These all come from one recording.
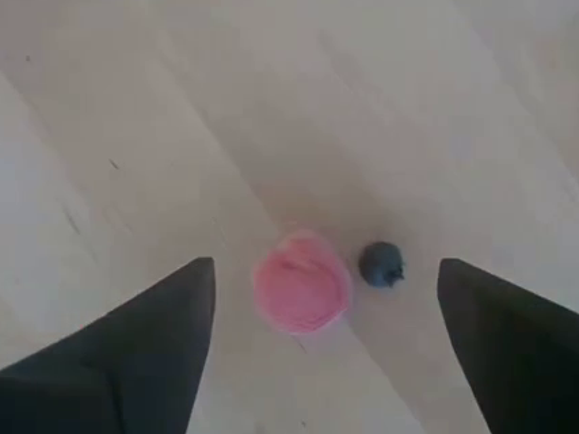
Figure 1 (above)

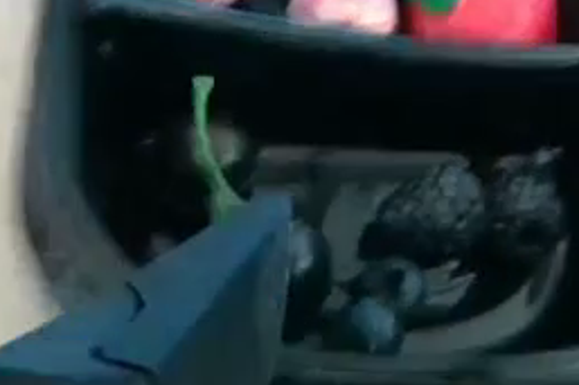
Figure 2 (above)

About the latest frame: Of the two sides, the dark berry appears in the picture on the right.
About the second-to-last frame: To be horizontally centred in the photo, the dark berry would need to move left.
